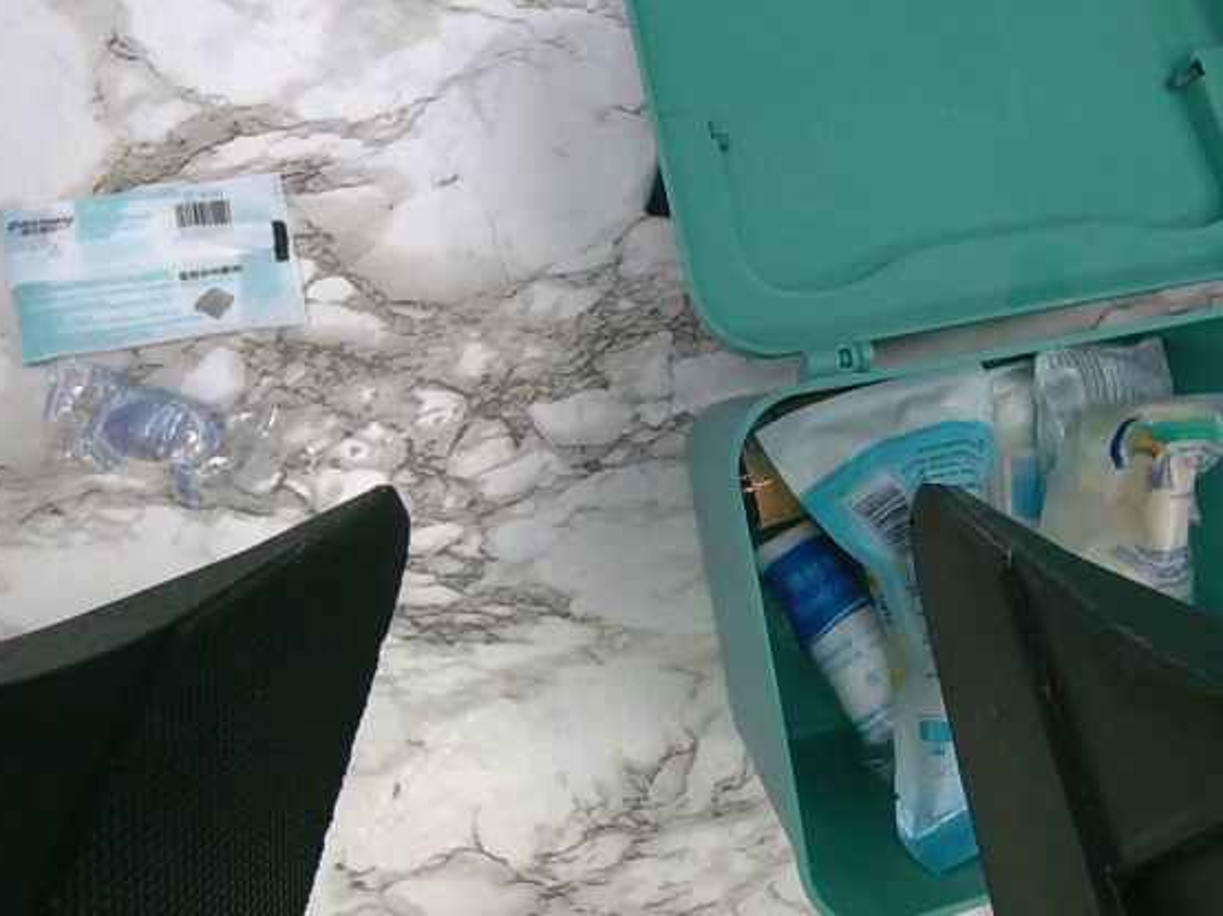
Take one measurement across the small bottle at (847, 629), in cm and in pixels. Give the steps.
Real size: about 2.9 cm
Edge pixels: (809, 653), (875, 612)
Size in pixels = sqrt((875 - 809)^2 + (653 - 612)^2) = 78 px
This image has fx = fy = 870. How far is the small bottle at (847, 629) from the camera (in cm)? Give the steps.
Depth = focal length * real size / size in pixels = 870 * 2.9 / 78 = 32.3 cm
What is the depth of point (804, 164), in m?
0.28
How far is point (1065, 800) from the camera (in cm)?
9.0
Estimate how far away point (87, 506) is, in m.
0.32
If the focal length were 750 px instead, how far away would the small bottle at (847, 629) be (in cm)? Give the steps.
Depth = focal length * real size / size in pixels = 750 * 2.9 / 78 = 27.9 cm
